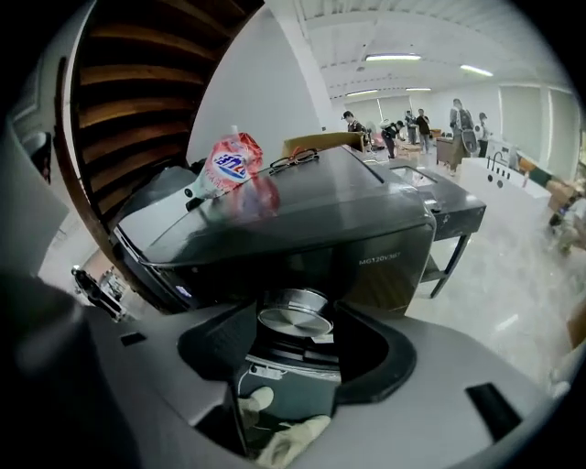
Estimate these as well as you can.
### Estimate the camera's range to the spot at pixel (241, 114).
Its depth is about 115.2 centimetres.

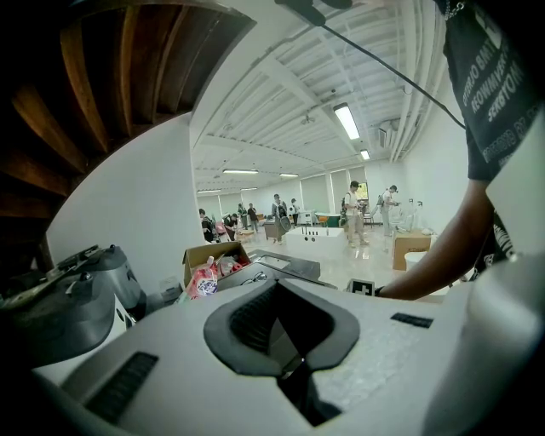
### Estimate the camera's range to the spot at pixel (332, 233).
Its depth is about 298.6 centimetres.

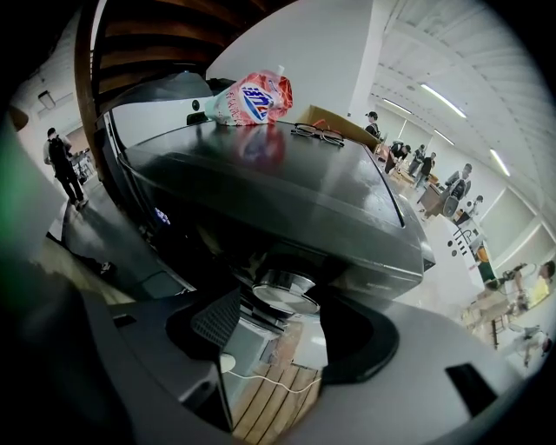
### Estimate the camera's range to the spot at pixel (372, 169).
Its depth is about 17.1 centimetres.

